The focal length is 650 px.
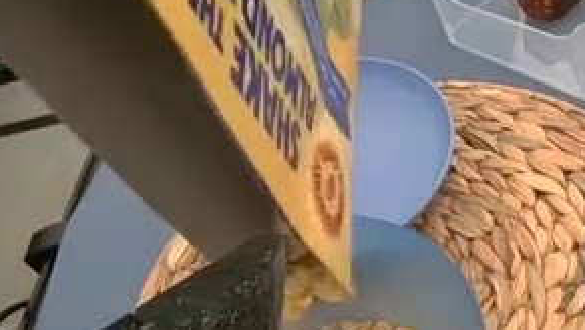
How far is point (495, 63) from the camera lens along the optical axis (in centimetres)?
51.4

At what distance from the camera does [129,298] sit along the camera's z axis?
0.486 meters

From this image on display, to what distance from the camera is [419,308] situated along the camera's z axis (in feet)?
1.148

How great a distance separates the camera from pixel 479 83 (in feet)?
1.617

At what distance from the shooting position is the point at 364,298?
1.245 ft

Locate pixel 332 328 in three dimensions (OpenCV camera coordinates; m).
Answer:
(0.025, 0.096, 0.384)

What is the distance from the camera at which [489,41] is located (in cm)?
50.2

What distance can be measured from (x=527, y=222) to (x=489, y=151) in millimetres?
66

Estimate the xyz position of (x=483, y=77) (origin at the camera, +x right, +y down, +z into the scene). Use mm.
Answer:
(154, -70, 506)

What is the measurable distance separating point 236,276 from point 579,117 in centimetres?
40.5

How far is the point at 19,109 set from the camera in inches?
96.85

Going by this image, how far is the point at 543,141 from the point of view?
430mm

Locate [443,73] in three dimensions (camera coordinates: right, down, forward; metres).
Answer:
(0.126, -0.076, 0.528)

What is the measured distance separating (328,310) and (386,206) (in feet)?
0.270

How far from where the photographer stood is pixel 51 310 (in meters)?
0.506
